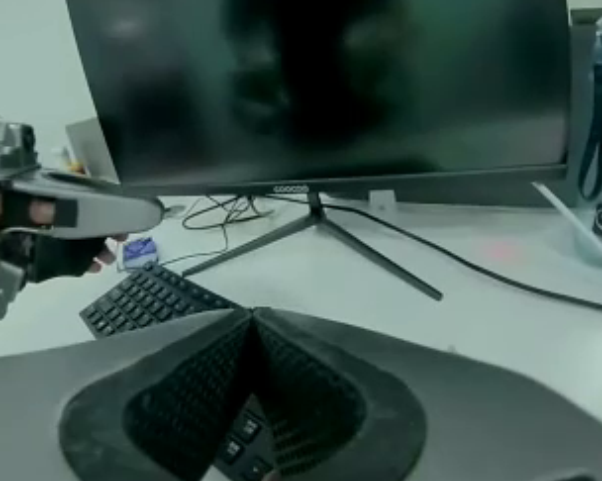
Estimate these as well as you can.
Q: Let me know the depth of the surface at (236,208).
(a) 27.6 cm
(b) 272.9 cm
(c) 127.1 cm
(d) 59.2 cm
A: (d)
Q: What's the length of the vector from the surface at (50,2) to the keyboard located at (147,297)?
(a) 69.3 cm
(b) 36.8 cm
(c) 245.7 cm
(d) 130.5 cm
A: (c)
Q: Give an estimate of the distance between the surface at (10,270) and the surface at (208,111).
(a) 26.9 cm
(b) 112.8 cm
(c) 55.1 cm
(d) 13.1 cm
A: (a)
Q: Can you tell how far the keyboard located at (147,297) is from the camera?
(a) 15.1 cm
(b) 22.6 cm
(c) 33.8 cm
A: (c)
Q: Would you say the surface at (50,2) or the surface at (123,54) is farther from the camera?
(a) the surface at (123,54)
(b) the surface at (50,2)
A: (b)
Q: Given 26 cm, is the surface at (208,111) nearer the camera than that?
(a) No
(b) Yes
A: (a)
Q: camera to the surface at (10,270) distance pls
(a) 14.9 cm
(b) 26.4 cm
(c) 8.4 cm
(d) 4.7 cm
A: (a)
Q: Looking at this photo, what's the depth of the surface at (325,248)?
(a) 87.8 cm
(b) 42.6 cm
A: (b)
